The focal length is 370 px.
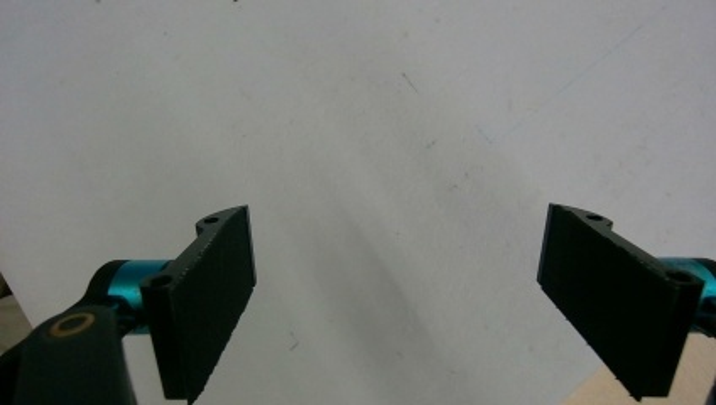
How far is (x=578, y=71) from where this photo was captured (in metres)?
0.22

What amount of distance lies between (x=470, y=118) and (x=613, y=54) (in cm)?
10.1

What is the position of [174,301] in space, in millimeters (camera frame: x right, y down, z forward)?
(-32, 18, 65)

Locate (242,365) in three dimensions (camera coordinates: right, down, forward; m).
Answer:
(-0.058, 0.082, 0.183)

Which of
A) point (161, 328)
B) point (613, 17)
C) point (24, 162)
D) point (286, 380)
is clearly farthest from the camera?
point (613, 17)

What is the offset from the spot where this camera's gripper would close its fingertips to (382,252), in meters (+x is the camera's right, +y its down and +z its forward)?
(0.005, 0.020, 0.084)

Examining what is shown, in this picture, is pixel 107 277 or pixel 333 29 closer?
pixel 107 277

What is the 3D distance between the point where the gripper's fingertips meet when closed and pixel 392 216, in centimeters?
8.9

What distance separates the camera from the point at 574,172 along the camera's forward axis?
20.8 cm

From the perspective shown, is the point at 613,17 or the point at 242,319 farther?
the point at 613,17

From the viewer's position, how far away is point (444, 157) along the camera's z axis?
0.683 ft

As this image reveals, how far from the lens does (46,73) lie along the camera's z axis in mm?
213

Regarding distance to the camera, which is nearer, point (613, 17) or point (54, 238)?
point (54, 238)

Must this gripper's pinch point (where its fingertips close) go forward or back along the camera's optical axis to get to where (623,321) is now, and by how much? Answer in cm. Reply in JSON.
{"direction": "back", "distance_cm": 4.0}

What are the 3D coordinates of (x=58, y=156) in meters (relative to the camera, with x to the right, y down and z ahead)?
(-0.167, -0.026, 0.204)

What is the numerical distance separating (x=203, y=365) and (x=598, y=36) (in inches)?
10.67

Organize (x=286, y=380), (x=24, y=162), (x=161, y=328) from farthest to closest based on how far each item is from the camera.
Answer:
(x=24, y=162) → (x=286, y=380) → (x=161, y=328)

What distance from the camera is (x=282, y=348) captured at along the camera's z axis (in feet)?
0.61

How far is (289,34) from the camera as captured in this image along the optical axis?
0.725 ft

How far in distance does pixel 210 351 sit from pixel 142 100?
0.19 m

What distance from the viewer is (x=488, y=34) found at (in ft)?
0.73

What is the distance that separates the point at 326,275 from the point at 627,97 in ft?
0.68

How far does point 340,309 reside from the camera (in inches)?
7.48

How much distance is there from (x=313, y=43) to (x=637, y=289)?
20.5 cm

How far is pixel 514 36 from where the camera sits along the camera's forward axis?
22.3 cm

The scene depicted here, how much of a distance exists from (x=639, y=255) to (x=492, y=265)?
12.9cm

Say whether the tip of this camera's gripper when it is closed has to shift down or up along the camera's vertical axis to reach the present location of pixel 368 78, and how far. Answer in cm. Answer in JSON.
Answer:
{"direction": "up", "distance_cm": 8.0}
